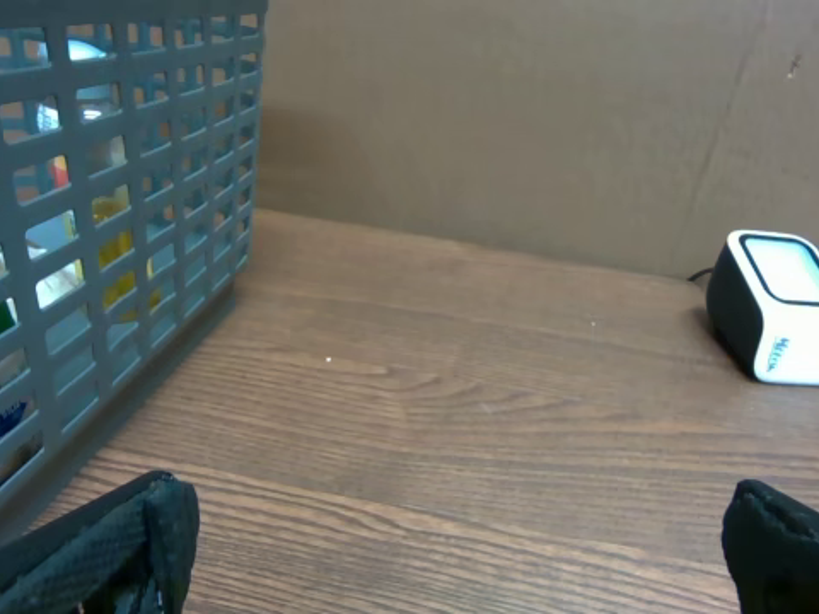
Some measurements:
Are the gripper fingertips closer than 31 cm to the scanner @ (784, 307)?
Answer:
No
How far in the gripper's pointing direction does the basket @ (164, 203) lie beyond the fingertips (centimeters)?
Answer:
23.2 cm
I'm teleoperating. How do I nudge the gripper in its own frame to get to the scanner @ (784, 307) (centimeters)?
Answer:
Right by 26.0 cm, down by 12.0 cm, forward by 32.3 cm
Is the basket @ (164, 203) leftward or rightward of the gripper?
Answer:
Left
